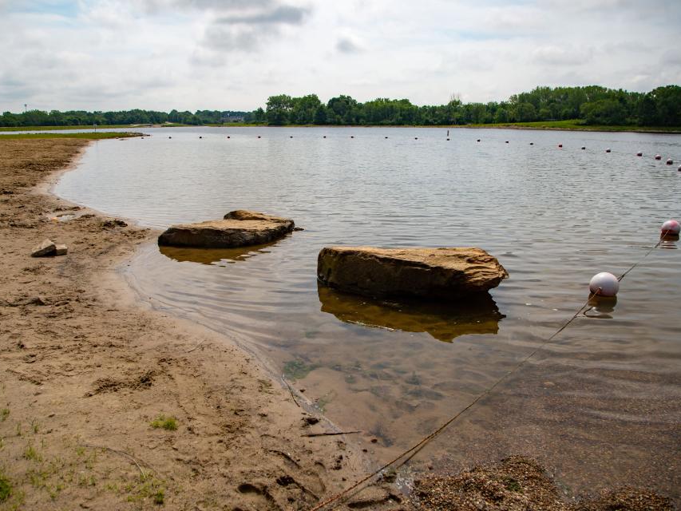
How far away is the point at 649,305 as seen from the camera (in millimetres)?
8244

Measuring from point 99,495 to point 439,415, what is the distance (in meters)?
3.22

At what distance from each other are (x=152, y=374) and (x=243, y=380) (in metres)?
1.07

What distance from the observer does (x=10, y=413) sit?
4.46m

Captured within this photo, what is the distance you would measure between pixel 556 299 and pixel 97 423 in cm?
734

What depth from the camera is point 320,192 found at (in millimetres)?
22018

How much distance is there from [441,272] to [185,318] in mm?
4219

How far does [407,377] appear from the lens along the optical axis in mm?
5855

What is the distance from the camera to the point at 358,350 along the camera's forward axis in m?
6.56

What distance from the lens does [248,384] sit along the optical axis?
554 centimetres

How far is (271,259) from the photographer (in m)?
11.3

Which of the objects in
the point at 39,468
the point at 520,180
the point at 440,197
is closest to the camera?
the point at 39,468

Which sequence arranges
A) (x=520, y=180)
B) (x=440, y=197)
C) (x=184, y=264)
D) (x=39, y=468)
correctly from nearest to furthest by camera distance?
(x=39, y=468), (x=184, y=264), (x=440, y=197), (x=520, y=180)

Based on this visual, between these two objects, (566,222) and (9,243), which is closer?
(9,243)

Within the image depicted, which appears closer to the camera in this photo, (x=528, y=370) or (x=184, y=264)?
(x=528, y=370)

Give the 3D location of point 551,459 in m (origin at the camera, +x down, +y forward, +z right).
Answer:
(1.86, 4.38, 1.92)

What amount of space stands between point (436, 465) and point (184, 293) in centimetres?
609

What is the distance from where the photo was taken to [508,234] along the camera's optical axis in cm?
1347

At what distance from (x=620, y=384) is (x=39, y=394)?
6.46 metres

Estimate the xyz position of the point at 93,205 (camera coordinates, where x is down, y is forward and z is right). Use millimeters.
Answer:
(-1930, 18333, -9553)

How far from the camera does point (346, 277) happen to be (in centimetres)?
883

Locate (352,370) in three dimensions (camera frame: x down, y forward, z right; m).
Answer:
(1.45, 6.01, 0.15)
